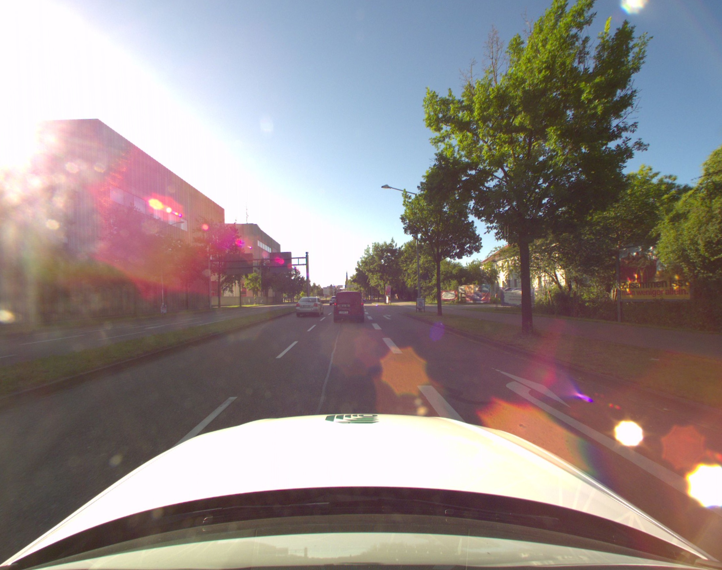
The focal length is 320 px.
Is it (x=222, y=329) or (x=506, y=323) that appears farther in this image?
(x=506, y=323)

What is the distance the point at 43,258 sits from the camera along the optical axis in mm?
21573

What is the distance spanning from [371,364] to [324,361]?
110 centimetres

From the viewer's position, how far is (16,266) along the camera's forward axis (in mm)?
18236

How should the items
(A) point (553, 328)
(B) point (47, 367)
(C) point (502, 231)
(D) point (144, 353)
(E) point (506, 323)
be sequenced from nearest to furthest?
(B) point (47, 367)
(D) point (144, 353)
(C) point (502, 231)
(A) point (553, 328)
(E) point (506, 323)

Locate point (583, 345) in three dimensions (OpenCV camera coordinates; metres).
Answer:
(5.68, 1.54, 8.41)

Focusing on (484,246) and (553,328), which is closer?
(553,328)

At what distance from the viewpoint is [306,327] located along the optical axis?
1535 cm

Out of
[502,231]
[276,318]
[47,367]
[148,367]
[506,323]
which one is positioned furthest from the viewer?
[276,318]

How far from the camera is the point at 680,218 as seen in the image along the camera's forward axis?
13.8m

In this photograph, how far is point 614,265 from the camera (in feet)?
58.0

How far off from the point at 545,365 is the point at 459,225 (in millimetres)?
12216

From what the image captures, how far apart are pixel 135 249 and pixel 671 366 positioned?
34.1 meters

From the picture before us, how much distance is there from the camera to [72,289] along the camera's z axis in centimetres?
3021

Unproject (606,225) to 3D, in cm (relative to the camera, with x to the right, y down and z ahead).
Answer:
(1225, -294, 1665)

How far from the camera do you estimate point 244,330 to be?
14140 millimetres

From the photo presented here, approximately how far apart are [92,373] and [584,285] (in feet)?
77.7

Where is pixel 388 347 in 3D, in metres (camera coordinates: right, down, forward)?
(0.78, 1.81, 9.40)

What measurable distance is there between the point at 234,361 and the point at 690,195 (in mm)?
13841

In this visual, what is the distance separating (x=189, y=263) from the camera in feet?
128

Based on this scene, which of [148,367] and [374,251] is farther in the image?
[374,251]

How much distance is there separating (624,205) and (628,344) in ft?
40.3

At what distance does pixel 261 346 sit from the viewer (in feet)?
31.8
